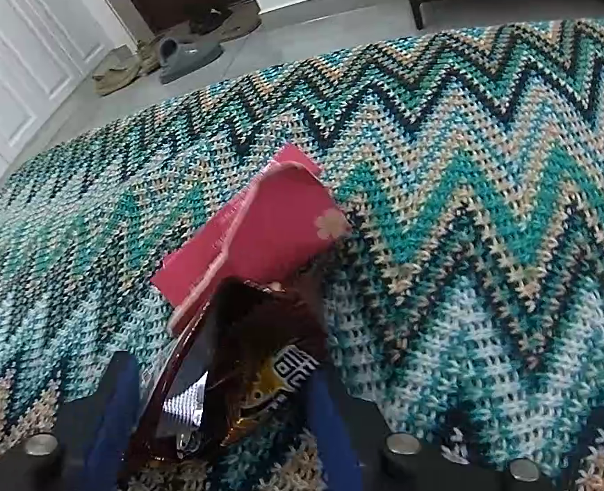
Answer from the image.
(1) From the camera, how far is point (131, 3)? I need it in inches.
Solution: 84.1 in
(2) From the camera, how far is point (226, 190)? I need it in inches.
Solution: 7.8 in
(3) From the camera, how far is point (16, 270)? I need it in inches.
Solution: 9.1 in
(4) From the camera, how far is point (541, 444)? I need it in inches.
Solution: 3.5 in
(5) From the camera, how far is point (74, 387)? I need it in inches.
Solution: 6.1 in
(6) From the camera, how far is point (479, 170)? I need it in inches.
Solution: 5.9 in
